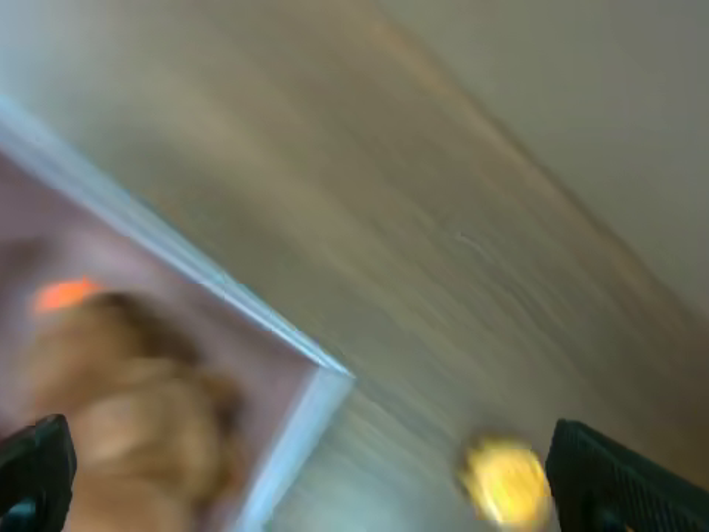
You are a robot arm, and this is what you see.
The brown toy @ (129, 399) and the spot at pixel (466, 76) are thirteen inches apart.
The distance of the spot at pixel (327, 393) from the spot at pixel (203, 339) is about three inches.
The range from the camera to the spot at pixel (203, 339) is eleven inches.
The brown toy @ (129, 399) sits seven inches from the camera.
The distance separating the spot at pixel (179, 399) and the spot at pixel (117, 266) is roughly four inches.
